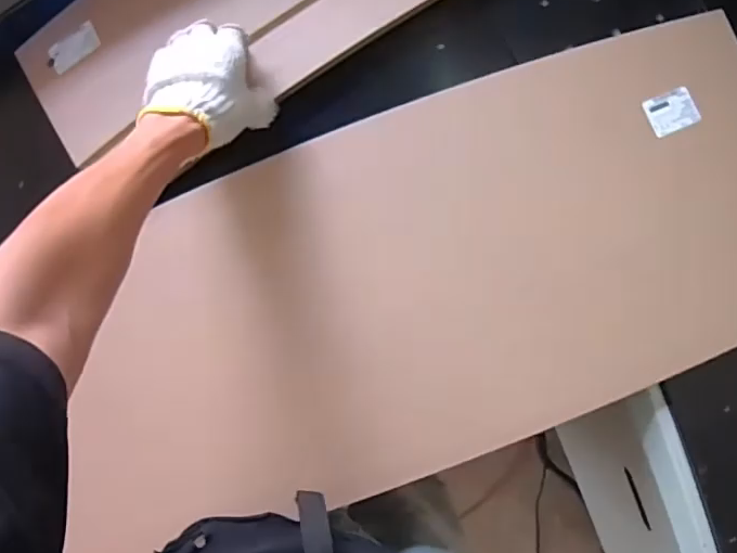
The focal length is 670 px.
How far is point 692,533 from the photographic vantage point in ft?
2.146

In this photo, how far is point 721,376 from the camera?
2.100ft

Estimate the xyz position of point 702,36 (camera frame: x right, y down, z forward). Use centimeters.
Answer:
(36.3, -27.1, 63.6)

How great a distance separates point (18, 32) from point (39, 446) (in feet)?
1.986

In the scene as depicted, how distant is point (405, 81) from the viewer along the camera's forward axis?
0.670 m

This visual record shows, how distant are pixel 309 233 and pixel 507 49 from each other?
28.3 centimetres

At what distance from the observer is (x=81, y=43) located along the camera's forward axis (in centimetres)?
66.3

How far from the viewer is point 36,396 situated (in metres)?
0.275

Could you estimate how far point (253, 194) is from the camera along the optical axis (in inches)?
26.09

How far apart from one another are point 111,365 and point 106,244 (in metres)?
0.282

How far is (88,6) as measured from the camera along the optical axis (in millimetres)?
667

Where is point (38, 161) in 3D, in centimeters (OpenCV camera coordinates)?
(-37.0, -13.5, 67.9)

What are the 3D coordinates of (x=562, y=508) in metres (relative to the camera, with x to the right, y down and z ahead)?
(0.445, 0.526, 1.422)

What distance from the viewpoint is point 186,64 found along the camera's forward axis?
561mm

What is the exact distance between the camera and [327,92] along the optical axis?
0.670 meters

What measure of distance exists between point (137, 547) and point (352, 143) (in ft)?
1.495

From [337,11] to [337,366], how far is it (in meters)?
0.357
